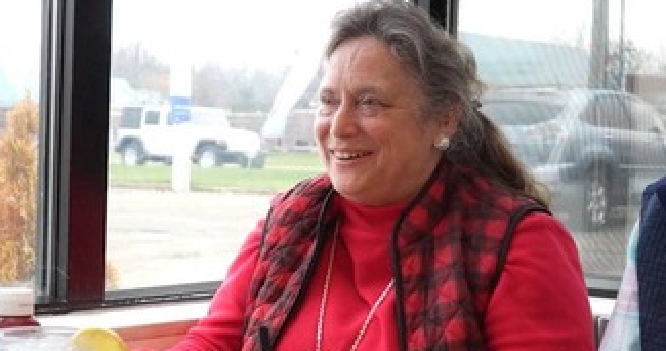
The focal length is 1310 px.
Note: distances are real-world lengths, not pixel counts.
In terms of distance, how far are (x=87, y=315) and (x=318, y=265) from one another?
753 millimetres

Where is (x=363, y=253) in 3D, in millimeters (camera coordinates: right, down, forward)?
(61, 153, 2563)

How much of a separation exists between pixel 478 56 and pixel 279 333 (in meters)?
1.65

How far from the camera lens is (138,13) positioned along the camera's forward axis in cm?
325

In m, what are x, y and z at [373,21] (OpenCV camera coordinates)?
(0.08, -0.31, 2.68)

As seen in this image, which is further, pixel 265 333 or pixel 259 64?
pixel 259 64

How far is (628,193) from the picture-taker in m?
3.59

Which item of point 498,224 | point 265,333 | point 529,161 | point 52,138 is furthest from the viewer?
point 529,161

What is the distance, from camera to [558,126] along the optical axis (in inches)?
147

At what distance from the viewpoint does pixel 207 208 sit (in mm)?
3455

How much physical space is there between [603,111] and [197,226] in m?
1.17

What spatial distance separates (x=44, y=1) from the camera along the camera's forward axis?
3.09 m

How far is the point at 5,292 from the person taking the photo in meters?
2.02

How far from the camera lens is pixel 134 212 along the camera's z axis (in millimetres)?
3295

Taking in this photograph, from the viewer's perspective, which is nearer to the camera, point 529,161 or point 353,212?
point 353,212

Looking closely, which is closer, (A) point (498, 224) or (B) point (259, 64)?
(A) point (498, 224)

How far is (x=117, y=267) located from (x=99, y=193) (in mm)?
226

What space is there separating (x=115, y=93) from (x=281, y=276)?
2.77 ft

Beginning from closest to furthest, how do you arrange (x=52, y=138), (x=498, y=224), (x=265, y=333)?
(x=265, y=333) → (x=498, y=224) → (x=52, y=138)

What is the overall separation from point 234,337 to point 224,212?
3.03 ft

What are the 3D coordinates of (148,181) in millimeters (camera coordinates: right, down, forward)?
(-457, 17, 3304)

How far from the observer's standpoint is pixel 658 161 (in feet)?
11.6

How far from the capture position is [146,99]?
328 cm
